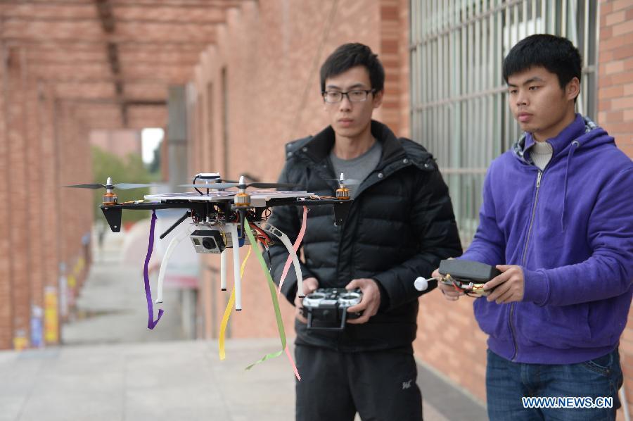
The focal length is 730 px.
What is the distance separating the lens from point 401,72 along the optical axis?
618 centimetres

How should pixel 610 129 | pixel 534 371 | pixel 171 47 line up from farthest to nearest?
pixel 171 47
pixel 610 129
pixel 534 371

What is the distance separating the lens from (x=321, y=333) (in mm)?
2598

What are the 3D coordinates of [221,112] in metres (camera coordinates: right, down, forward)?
(-2.31, -2.36, 17.61)

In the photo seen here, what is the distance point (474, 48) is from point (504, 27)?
1.50 ft

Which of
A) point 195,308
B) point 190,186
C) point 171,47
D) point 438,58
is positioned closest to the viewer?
point 190,186

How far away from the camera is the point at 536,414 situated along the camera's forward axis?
2057 millimetres

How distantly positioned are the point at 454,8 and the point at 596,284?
3.83m

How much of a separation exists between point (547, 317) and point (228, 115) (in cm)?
1504

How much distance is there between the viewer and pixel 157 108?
34.2 meters

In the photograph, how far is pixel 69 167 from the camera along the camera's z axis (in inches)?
1341

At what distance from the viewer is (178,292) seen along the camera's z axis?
105 feet

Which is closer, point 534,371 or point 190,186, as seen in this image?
point 190,186

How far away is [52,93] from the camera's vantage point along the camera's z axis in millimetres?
26156

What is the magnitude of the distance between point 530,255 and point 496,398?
44 cm

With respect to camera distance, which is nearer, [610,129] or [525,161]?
[525,161]

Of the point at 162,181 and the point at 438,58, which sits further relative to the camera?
the point at 162,181

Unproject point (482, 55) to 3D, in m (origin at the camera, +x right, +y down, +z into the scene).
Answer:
(1.12, -1.05, 4.92)

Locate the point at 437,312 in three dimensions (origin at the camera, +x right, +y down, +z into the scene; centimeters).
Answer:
(92, 77, 553)

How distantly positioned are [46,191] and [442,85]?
2028 cm

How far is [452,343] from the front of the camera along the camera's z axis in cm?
525

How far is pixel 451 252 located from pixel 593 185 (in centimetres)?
79

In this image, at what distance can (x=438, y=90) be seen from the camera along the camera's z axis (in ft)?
18.4
